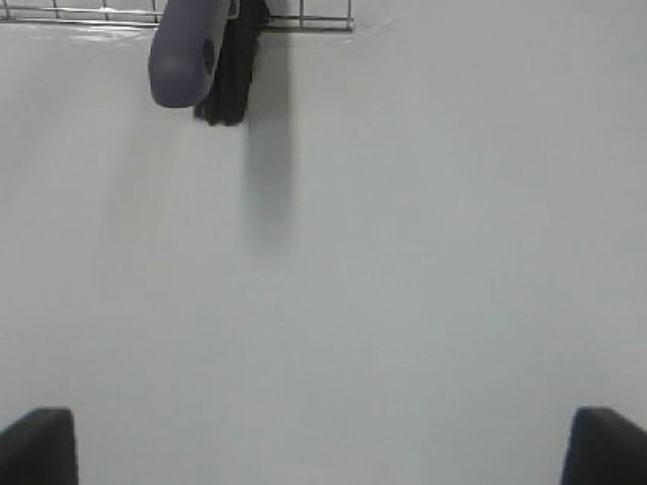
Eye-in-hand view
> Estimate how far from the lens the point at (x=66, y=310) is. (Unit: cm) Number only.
41.7
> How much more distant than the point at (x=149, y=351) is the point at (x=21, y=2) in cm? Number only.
20.7
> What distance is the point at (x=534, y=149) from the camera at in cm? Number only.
51.6
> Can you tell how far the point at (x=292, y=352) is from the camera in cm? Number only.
40.2
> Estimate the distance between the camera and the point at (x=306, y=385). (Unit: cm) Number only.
38.9
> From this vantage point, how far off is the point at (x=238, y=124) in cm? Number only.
52.3
